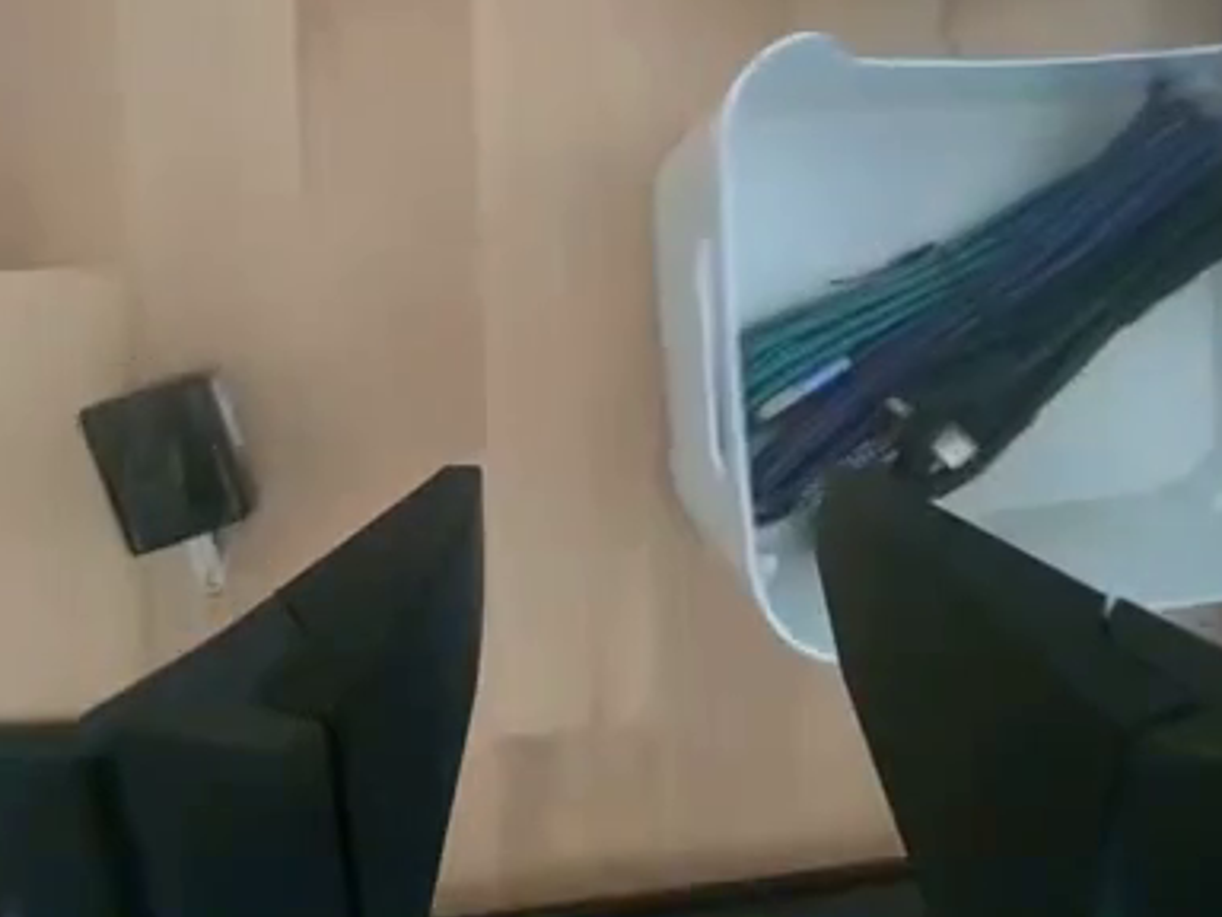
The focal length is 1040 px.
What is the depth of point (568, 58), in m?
0.288
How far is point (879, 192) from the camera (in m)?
0.301
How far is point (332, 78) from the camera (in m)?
0.276
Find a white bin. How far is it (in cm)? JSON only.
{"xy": [1112, 294], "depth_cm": 27.5}
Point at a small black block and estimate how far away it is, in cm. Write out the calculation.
Location: (167, 463)
Edge pixels: (113, 505), (246, 461)
Span in pixels = √((246 - 113)² + (505 - 461)²) = 140 px
Real span ≈ 3.2 cm
Distance from the camera = focal length · real span / span in pixels = 1040 · 3.2 / 140 = 23.8 cm
